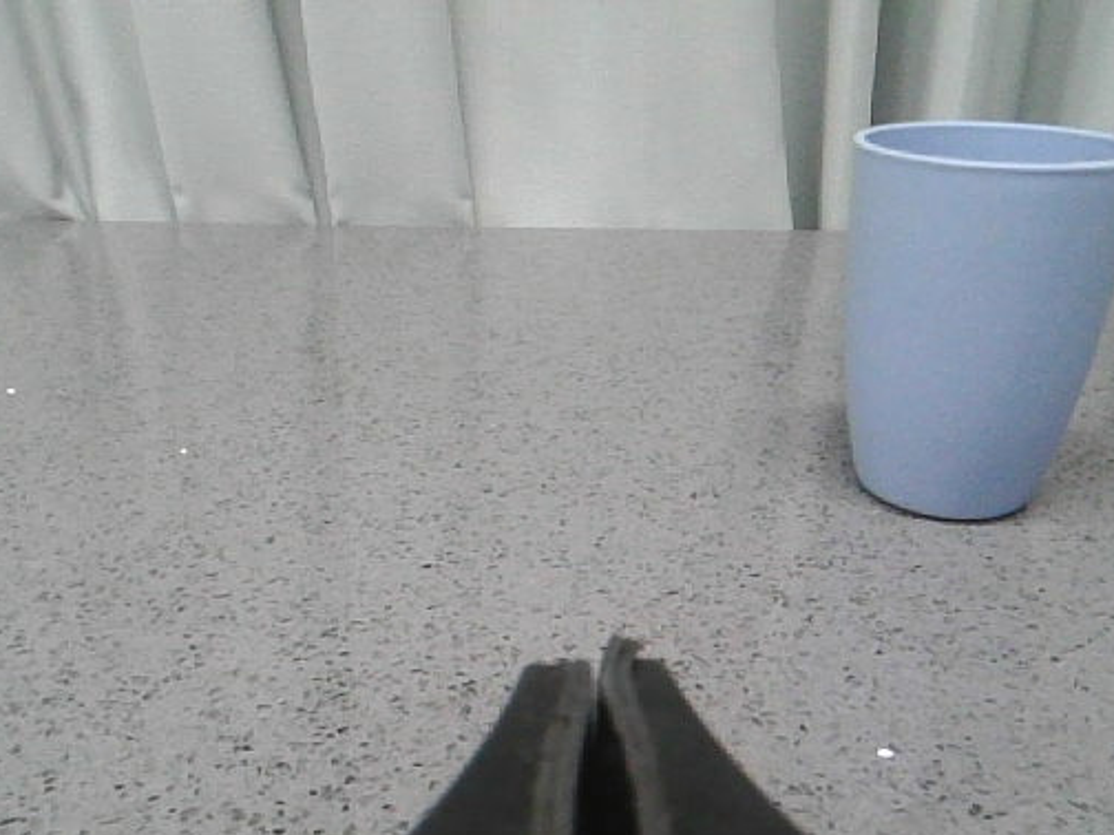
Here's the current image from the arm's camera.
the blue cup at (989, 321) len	0.119 meters
